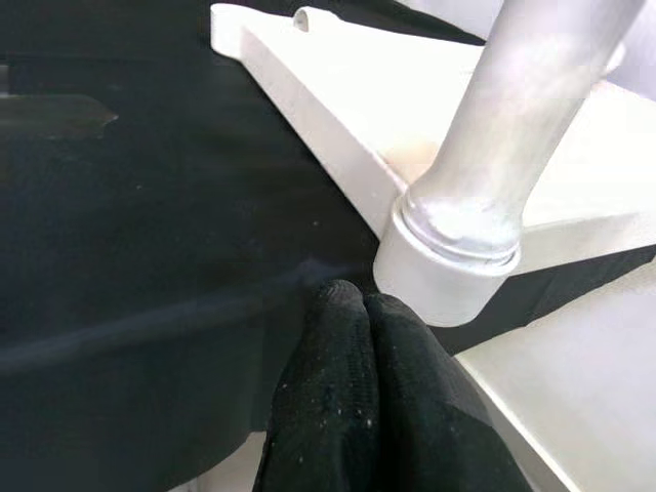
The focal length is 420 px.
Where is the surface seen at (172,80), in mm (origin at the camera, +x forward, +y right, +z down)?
(314, -118, -126)

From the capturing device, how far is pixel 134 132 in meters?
0.243

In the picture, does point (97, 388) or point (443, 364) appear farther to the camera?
point (97, 388)

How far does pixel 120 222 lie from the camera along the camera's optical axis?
0.185 meters

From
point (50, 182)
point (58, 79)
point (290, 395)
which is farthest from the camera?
point (58, 79)

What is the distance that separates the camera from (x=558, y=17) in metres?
0.116

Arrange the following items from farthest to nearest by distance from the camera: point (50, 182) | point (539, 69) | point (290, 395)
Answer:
point (50, 182)
point (539, 69)
point (290, 395)

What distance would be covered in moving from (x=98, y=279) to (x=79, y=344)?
2.7 cm

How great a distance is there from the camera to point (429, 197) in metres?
0.156

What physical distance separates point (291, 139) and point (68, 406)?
20.0cm

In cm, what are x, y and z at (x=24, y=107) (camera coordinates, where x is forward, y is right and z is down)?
(23.9, -17.5, -8.1)

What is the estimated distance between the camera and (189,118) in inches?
10.76

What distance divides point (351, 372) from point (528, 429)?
948 mm

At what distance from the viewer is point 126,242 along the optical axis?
178 mm

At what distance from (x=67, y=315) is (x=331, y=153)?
160 millimetres

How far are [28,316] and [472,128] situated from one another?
16.3cm

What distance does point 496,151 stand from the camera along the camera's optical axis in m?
0.136

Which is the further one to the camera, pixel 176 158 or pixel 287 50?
pixel 287 50

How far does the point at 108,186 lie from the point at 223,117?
110 mm

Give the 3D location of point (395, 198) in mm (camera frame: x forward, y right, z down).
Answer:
(197, 31, -23)

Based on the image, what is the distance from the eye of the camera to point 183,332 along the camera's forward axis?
157 millimetres

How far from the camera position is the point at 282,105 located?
301mm

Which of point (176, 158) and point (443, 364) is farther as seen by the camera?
point (176, 158)
